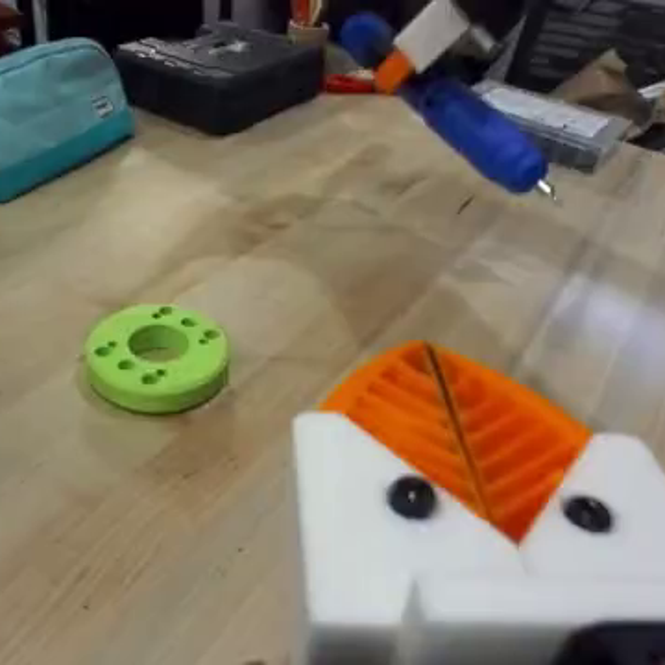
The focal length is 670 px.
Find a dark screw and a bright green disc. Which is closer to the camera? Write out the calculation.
Dark screw: pixel (409, 495), depth ≈ 11.2 cm
Bright green disc: pixel (154, 350), depth ≈ 43.7 cm
Depths: 11.2 < 43.7
Closer to the camera: dark screw
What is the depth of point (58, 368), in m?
0.42
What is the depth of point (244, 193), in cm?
64.1
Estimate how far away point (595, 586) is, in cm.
8.9
